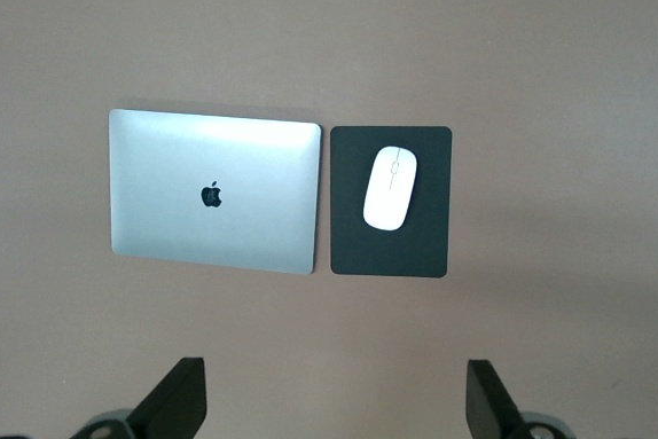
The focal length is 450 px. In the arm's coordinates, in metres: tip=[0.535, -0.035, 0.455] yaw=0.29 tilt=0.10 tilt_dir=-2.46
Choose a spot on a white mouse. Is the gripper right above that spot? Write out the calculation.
White mouse: pixel (394, 166)
Spot straight below the gripper: (385, 220)
Gap right in the picture: about 0.014 m
Gap up in the picture: about 0.071 m
Picture right, in the arm's axes = (cos(yaw), sin(yaw)) = (cos(0.29), sin(0.29)) = (0.958, 0.286)
Picture up, in the arm's axes = (-sin(yaw), cos(yaw)) = (-0.286, 0.958)
Move = gap right * picture right + gap up * picture up = 0.014 * (0.958, 0.286) + 0.071 * (-0.286, 0.958) = (-0.007, 0.072) m
Target = tip + move = (0.535, -0.035) + (-0.007, 0.072) = (0.528, 0.037) m
Distance to move = sqrt((-0.007)^2 + 0.072^2) = 0.072 m
Lined up (within 0.02 m)? 0.072 >= 0.02, so no
